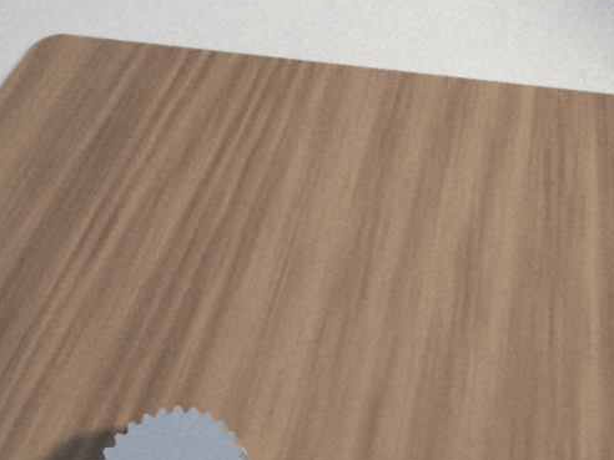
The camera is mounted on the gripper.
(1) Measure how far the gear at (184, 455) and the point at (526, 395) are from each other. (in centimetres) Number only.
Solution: 11.1
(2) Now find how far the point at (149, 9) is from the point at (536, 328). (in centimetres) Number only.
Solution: 26.6
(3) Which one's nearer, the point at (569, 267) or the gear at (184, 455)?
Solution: gear at (184, 455)
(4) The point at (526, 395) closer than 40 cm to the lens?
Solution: yes
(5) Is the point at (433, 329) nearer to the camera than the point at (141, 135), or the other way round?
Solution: point at (433, 329)
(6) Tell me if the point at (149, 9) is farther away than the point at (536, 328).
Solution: yes
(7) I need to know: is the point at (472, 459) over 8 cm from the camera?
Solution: yes
